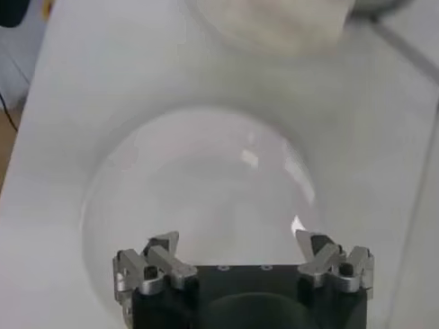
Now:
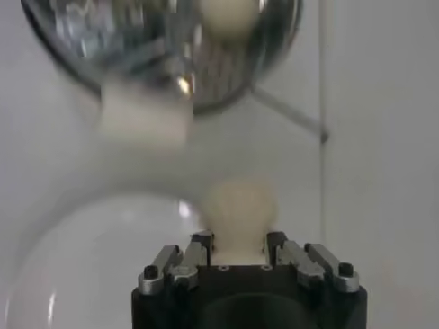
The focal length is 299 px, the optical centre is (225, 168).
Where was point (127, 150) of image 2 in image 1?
[230, 60]
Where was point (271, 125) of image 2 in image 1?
[389, 69]
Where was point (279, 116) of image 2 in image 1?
[401, 60]
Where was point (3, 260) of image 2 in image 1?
[90, 146]
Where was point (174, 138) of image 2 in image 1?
[332, 21]
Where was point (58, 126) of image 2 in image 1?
[164, 16]
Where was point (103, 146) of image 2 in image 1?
[207, 49]
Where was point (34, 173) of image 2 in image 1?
[133, 61]
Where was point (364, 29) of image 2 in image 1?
out of view
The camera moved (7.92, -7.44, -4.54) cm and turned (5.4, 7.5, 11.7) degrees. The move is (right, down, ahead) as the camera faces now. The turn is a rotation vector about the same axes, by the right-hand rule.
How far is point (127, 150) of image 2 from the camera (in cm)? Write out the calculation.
Match in image 1: (230, 60)
Lens distortion: small
Corrected for the turn = (230, 60) rotated by (-5.4, -7.5, -11.7) degrees = (173, 95)
Parallax in y = 95 − 150 = -55 px
Pixels from centre = 95 − 168 = -73 px
Depth = (focal length × move down − pixels from centre × move ahead) / parallax = (299 × (-7.44) − (-73) × (-4.54)) / (-55) = (-2224.56 − 331.42) / (-55) = -2555.98 / (-55) = 46.5 cm
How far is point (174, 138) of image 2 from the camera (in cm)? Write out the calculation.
Match in image 1: (332, 21)
Lens distortion: small
Corrected for the turn = (332, 21) rotated by (-5.4, -7.5, -11.7) degrees = (260, 45)
Parallax in y = 45 − 138 = -93 px
Pixels from centre = 45 − 168 = -123 px
Depth = (focal length × move down − pixels from centre × move ahead) / parallax = (299 × (-7.44) − (-123) × (-4.54)) / (-93) = (-2224.56 − 558.42) / (-93) = -2782.98 / (-93) = 29.9 cm
